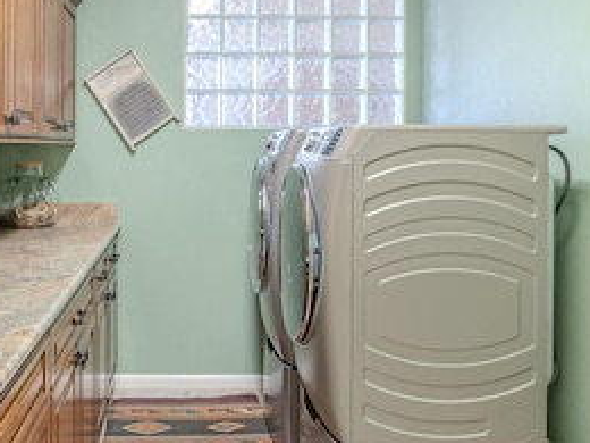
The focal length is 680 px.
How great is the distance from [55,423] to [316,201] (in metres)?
0.99

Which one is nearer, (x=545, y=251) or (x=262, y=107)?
(x=545, y=251)

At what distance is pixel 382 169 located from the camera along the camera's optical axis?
6.68 ft

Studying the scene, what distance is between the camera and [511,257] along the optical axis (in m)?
2.15

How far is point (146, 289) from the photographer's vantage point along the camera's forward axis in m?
3.53

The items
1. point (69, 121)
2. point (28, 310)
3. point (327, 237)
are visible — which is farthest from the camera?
point (69, 121)

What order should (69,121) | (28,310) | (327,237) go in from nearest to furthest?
(28,310), (327,237), (69,121)

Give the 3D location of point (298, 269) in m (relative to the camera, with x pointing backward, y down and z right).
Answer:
(-2.31, 0.15, 0.00)

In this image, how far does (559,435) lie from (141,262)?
2001 millimetres

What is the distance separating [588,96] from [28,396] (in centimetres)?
185

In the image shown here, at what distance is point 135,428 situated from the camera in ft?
10.4

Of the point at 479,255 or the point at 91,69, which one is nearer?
the point at 479,255

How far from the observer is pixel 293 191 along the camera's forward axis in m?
2.37

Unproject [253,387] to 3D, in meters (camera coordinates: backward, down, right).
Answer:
(-3.67, 0.85, -0.25)

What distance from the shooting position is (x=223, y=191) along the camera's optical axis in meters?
3.54

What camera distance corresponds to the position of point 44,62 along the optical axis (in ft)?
8.50

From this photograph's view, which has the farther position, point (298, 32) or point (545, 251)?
point (298, 32)

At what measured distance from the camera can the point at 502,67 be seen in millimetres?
2799

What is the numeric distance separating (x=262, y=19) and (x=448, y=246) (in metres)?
1.92

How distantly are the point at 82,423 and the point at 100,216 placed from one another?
131cm

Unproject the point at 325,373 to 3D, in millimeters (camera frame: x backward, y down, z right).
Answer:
(-2179, 456, 76)

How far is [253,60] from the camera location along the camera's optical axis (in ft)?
11.6

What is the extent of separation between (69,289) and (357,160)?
0.90m
